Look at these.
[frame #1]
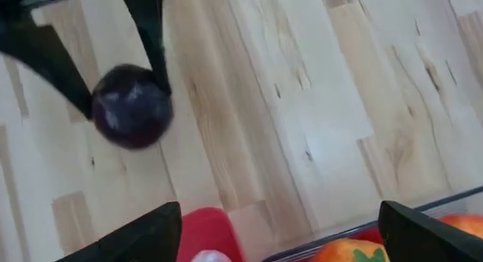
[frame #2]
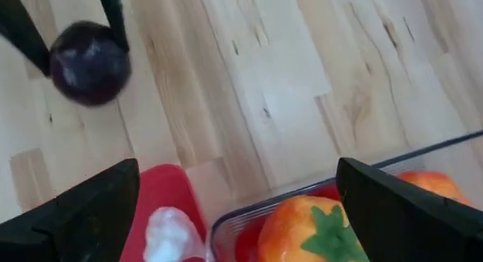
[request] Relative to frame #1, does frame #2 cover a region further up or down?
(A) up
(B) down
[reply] B
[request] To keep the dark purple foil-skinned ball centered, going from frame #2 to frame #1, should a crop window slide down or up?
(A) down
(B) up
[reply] A
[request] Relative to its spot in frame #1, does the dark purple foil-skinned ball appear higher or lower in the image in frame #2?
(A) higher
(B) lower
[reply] A
